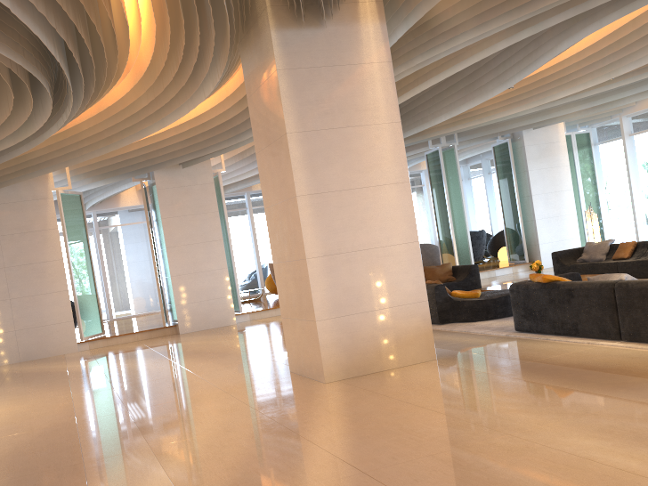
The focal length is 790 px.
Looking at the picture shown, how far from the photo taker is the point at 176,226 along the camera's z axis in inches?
668

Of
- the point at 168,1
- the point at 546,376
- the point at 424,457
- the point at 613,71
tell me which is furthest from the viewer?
the point at 613,71

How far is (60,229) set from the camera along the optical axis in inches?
925

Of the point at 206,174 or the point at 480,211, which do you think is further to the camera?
the point at 480,211

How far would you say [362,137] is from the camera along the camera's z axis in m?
8.07

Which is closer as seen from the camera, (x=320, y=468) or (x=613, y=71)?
(x=320, y=468)

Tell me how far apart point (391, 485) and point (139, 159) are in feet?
43.0

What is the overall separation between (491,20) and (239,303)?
1012cm

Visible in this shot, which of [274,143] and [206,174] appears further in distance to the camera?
[206,174]

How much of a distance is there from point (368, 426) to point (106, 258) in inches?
768

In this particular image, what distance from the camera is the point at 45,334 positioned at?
53.3 feet

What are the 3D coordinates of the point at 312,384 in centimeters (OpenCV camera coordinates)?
(-11, 142, 787)

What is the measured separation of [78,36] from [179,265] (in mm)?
7383

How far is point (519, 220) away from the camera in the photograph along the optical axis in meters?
20.1

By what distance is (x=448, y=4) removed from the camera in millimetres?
9121

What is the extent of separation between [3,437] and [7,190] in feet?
31.9

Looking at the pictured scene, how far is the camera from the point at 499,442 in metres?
4.71

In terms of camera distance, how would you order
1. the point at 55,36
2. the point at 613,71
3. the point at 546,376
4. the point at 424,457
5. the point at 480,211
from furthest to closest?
the point at 480,211, the point at 613,71, the point at 55,36, the point at 546,376, the point at 424,457

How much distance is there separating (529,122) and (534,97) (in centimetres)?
302

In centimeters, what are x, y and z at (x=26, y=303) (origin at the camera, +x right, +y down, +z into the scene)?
(-609, 125, 1616)

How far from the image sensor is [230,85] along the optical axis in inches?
482

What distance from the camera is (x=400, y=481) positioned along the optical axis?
4260mm

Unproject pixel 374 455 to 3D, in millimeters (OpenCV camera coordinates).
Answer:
(313, 1321, 4861)
